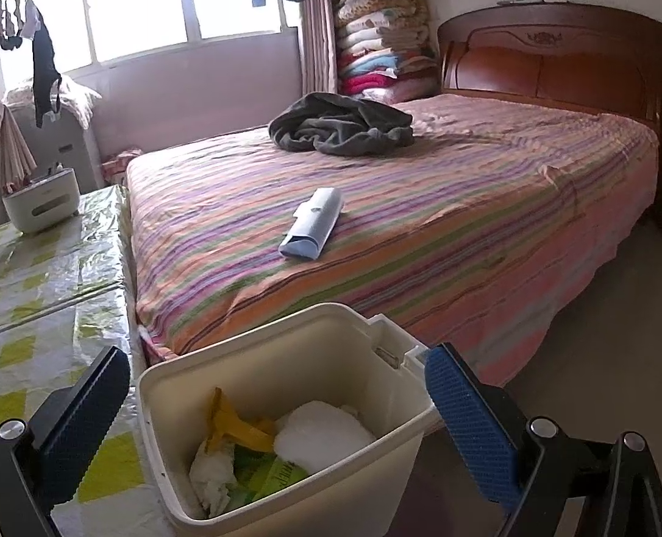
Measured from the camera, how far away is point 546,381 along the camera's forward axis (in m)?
0.848

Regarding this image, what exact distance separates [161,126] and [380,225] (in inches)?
99.08

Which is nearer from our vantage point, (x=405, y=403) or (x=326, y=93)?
(x=405, y=403)

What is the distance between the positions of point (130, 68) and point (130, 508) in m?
2.837

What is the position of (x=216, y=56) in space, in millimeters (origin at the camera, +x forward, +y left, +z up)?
(2437, 829, 1626)

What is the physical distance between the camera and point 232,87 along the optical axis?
102.06 inches

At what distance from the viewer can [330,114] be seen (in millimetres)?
1054

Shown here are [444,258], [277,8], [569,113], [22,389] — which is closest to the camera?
[22,389]

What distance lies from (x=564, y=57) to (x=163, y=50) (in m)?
2.646

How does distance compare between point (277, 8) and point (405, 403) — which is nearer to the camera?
point (405, 403)

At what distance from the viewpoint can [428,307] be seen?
0.512 metres

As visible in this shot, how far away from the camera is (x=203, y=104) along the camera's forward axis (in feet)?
8.292

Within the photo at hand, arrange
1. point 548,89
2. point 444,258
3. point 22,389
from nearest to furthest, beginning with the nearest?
point 22,389, point 444,258, point 548,89

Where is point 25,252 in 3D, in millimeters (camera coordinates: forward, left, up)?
(603, 645, 25)

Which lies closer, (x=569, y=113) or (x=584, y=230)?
(x=584, y=230)

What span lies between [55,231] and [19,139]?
1208 millimetres

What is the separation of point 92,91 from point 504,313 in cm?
256.7

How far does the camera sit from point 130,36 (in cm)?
204.8

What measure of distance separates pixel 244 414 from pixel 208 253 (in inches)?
9.74

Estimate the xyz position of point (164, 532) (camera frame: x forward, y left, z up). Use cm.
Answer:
(16.8, 9.2, -16.3)

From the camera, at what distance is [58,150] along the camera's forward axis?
1.628 metres

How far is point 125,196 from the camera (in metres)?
0.979

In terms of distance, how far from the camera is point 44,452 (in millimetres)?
55
